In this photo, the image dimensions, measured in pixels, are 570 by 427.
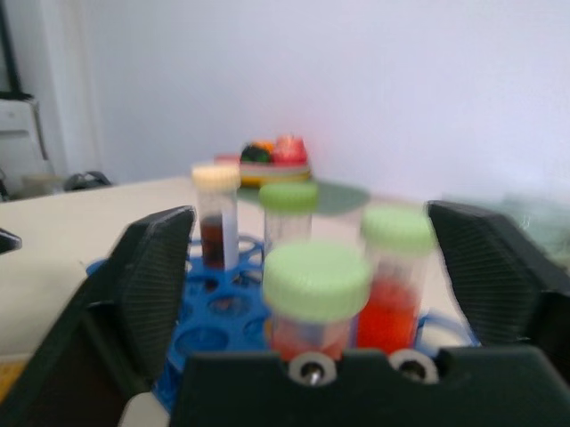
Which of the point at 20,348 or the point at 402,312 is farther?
the point at 20,348

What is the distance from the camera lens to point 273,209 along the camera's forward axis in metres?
0.186

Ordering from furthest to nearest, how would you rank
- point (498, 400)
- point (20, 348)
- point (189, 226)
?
point (20, 348)
point (189, 226)
point (498, 400)

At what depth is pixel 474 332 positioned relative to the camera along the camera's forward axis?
7.9 centimetres

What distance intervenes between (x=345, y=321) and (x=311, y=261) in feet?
0.068

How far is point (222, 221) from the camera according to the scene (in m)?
0.243

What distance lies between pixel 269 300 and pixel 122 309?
49 mm

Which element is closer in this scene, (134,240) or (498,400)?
(498,400)

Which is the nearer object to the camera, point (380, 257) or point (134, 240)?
point (134, 240)

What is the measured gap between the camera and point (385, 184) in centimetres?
63.1

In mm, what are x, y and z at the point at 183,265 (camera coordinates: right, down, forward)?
(-26, 14, 92)

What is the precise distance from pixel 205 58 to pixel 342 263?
2.846 feet

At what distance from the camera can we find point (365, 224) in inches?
5.92

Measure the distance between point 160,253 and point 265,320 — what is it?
13.4 centimetres

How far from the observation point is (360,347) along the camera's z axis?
167 millimetres

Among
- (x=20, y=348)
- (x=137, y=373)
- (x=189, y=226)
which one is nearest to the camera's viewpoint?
(x=137, y=373)

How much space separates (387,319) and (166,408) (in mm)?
129

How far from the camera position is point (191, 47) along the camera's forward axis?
877mm

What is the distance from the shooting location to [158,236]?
7.8 centimetres

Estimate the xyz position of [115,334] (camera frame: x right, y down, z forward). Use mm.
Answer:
(-30, 22, 64)

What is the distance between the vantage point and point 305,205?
18.9 cm

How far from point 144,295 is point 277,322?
0.160 feet

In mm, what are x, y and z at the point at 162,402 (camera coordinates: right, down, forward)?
(-65, 103, 189)
